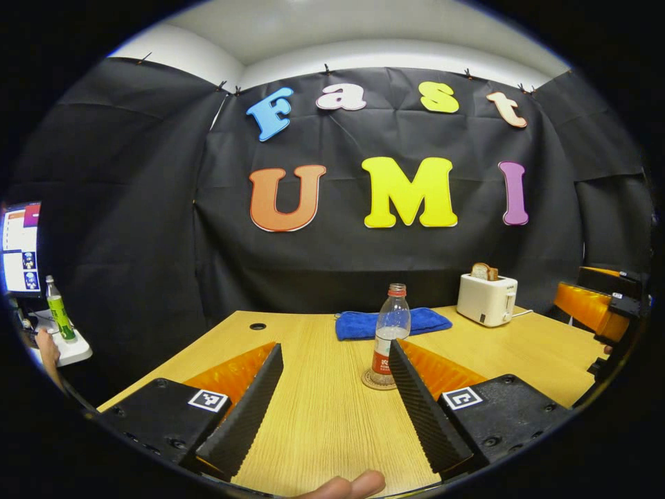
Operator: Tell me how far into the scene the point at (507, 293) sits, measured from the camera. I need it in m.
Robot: Roughly 0.479 m from the viewpoint.
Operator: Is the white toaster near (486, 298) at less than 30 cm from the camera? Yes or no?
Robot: No
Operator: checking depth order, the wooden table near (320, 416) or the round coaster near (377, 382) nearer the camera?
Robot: The wooden table is closer to the camera.
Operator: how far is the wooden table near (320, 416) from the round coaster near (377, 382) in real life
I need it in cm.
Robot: Around 13.0 cm.
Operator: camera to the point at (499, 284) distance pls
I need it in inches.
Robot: That's 19.4 in.
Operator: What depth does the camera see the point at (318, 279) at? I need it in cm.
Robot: Approximately 74.3 cm.
